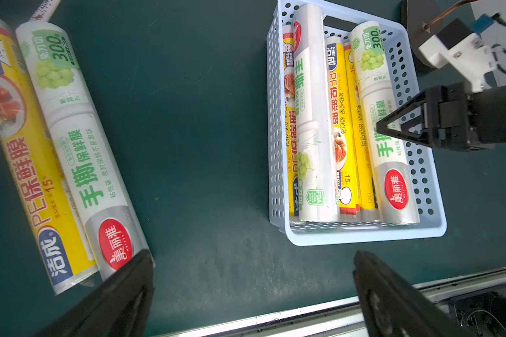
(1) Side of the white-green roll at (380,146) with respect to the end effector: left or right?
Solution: Right
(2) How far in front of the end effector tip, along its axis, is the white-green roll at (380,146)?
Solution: 21.2 cm
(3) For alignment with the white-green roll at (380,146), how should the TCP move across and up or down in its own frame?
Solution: Right 18.2 cm, down 4.8 cm
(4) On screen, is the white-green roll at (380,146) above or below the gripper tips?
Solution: Above
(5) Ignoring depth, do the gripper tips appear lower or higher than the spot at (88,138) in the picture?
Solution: Lower
